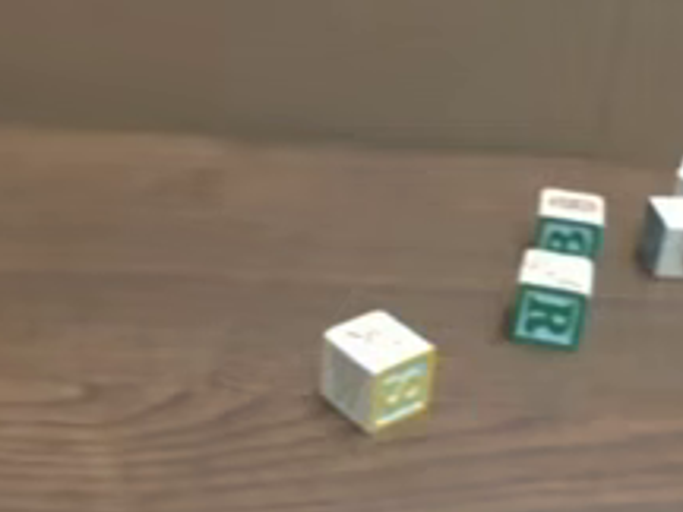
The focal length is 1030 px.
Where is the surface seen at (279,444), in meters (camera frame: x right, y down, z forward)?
(-0.023, 0.069, 0.374)

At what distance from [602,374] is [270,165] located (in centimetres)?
24.0

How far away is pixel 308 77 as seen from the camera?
0.614m

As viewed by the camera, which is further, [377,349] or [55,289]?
[55,289]

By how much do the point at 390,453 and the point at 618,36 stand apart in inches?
12.88

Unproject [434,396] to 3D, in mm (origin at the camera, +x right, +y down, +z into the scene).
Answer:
(37, 56, 405)

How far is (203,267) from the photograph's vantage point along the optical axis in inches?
19.02

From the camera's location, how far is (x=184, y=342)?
42.6 centimetres

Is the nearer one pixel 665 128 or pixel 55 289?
pixel 55 289

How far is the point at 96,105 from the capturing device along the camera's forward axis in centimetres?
63.1

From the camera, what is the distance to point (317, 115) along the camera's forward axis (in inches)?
24.63

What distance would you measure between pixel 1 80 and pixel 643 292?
0.397 metres

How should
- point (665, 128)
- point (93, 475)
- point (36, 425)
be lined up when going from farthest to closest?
1. point (665, 128)
2. point (36, 425)
3. point (93, 475)

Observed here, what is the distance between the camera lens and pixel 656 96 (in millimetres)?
608

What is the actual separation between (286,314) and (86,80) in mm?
253

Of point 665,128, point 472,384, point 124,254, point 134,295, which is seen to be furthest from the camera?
point 665,128

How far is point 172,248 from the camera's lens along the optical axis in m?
0.497

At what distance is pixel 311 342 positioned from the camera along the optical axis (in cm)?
43.1

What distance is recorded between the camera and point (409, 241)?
51.8 cm

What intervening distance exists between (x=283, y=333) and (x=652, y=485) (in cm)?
16.2

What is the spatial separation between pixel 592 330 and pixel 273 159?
22.4cm

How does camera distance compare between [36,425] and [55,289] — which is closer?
[36,425]

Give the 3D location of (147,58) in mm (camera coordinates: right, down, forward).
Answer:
(-116, -117, 614)
